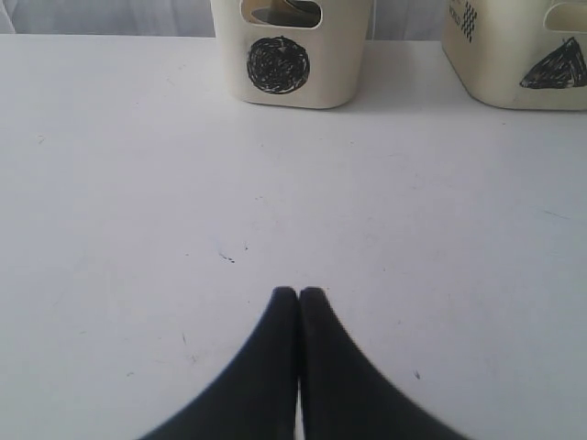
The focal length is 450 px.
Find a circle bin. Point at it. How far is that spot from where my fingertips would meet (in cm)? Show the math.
Where the fingertips would meet: pixel (298, 319), depth ≈ 12.0 cm
Circle bin: pixel (292, 52), depth ≈ 45.2 cm
Ahead = object depth − fingertip depth = 45.2 − 12.0 = 33.2 cm
Right of the fingertips ≈ -0.1 cm
Down from the fingertips ≈ -17.9 cm
Straight-line distance = √(ahead² + right² + down²) = √(33.2² + (-0.1)² + (-17.9)²) = 37.7 cm
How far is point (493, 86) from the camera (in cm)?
49.0
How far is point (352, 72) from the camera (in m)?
0.491
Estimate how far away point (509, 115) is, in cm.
50.2
